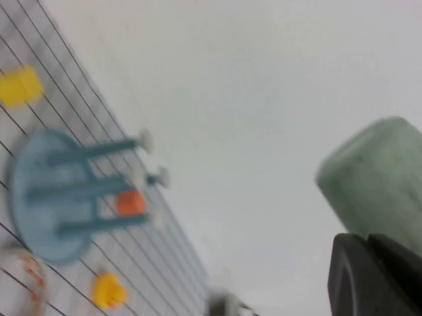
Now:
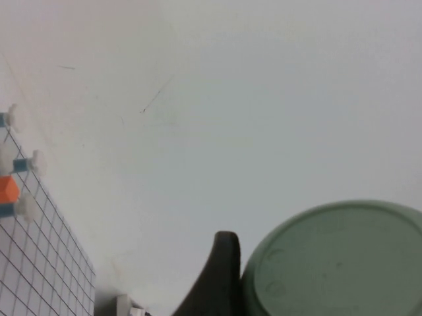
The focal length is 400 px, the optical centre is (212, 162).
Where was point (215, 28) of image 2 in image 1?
[323, 31]
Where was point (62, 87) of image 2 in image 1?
[182, 109]
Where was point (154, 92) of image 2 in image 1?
[266, 102]
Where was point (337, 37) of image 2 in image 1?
out of view
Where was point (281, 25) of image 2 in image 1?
[396, 16]
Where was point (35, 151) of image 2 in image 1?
[162, 169]
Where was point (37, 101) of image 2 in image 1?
[162, 124]
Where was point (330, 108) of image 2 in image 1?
out of view
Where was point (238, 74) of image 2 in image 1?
[352, 73]
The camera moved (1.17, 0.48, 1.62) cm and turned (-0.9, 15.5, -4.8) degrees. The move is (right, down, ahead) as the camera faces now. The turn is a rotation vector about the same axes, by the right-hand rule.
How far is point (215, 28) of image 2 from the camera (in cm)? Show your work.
In image 1: (323, 31)
Lens distortion: small
Corrected for the turn = (323, 31) rotated by (0.9, -15.5, 4.8) degrees = (223, 34)
Parallax in x = 223 - 215 = 8 px, too small to triangulate
Depth by eye ≈ 60.2 cm
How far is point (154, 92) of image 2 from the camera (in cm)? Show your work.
In image 1: (266, 102)
Lens distortion: small
Corrected for the turn = (266, 102) rotated by (0.9, -15.5, 4.8) degrees = (162, 96)
Parallax in x = 162 - 154 = 8 px, too small to triangulate
Depth by eye ≈ 68.0 cm
